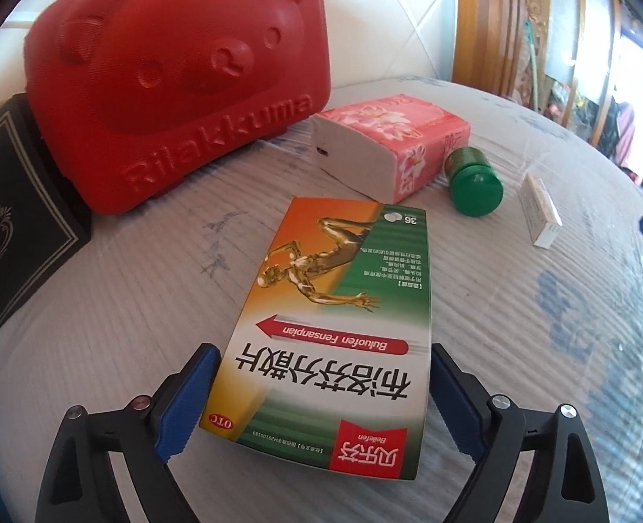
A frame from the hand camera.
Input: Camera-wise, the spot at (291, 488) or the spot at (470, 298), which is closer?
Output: the spot at (291, 488)
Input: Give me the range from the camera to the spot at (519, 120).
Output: around 357 millimetres
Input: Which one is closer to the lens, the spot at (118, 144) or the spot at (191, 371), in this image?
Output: the spot at (191, 371)
